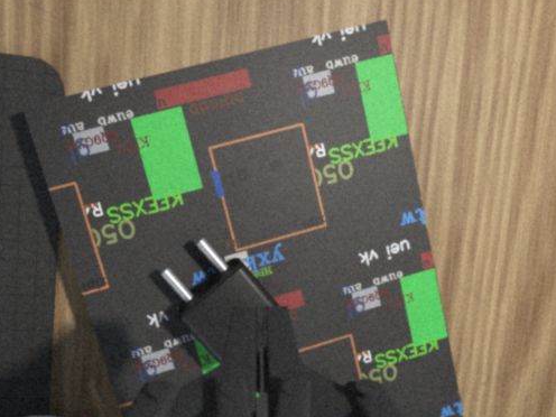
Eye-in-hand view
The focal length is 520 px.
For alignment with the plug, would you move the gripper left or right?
left
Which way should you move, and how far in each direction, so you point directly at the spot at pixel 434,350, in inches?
3.3 in right and 3.1 in down
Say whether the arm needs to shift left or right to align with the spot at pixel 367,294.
right
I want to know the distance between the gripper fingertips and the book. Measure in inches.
3.8 in
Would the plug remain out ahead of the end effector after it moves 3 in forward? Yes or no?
no
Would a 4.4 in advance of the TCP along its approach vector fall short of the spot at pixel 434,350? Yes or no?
no
